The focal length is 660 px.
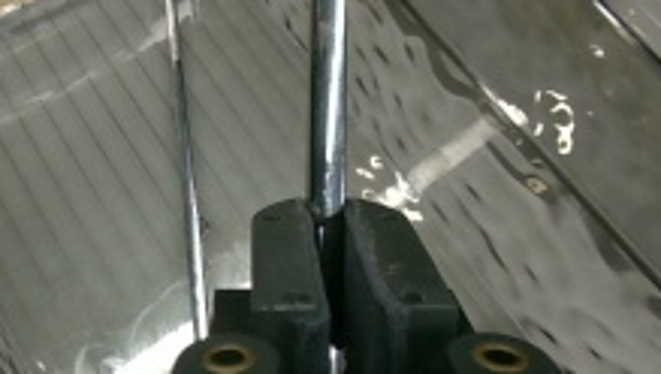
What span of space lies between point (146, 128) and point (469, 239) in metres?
0.126

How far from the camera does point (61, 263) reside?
0.222m

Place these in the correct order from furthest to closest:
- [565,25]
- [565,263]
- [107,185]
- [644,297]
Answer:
1. [107,185]
2. [565,25]
3. [565,263]
4. [644,297]

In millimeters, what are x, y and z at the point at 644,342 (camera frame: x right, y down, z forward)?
(81, 41, 177)

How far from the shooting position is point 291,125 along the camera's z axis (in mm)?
255

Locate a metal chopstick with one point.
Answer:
[327, 28]

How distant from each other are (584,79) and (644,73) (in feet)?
0.076

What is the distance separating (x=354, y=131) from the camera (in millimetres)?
256

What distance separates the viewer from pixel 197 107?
0.254m

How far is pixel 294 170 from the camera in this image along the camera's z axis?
24.7cm

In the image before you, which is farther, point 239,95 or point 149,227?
point 239,95

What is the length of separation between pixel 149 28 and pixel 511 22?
0.462ft

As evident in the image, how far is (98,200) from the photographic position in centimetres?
23.3

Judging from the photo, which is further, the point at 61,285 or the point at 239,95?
the point at 239,95

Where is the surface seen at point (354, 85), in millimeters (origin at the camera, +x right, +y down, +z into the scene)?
(8, -37, 245)

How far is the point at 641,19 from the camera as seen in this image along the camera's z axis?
0.296 m

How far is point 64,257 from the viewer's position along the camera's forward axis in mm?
223

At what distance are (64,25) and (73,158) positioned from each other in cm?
6.2
